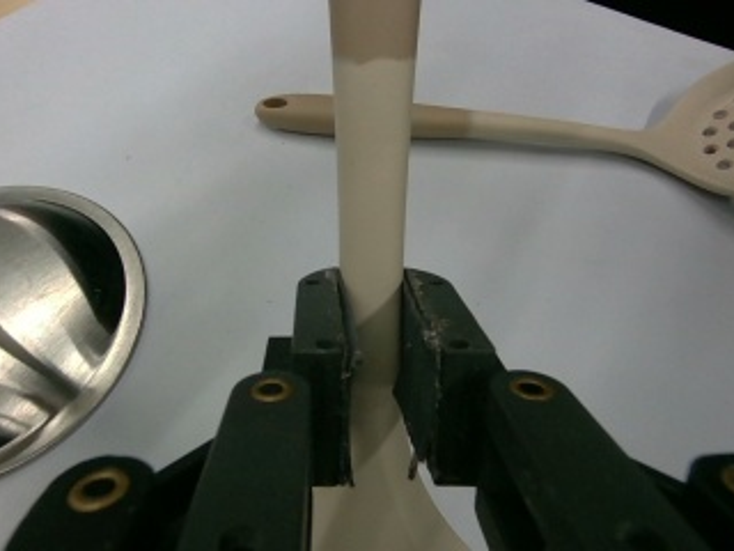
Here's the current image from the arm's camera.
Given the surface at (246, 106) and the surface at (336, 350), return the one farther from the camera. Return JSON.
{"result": "surface at (246, 106)"}

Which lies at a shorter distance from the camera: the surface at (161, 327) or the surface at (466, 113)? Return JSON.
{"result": "surface at (161, 327)"}

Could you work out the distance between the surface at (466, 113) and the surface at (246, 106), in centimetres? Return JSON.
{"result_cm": 12.8}

